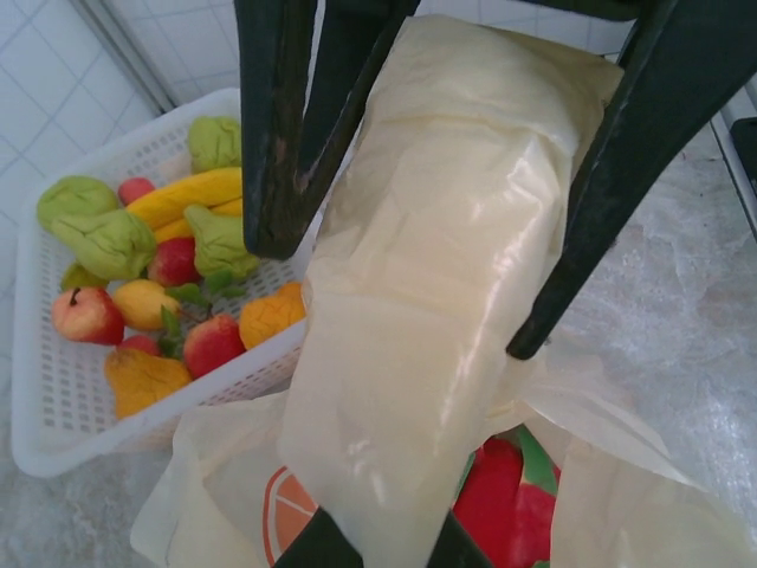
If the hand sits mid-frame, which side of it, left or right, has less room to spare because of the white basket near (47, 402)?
left

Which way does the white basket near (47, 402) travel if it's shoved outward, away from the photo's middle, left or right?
left

